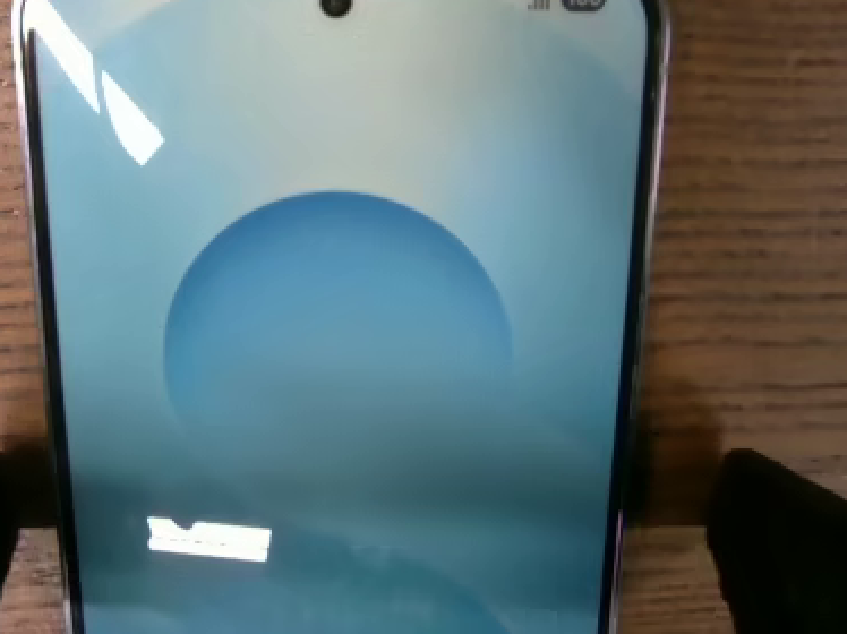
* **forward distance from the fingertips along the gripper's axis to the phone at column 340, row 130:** 1 centimeter
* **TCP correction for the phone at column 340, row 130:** left: 0 centimeters / up: 5 centimeters
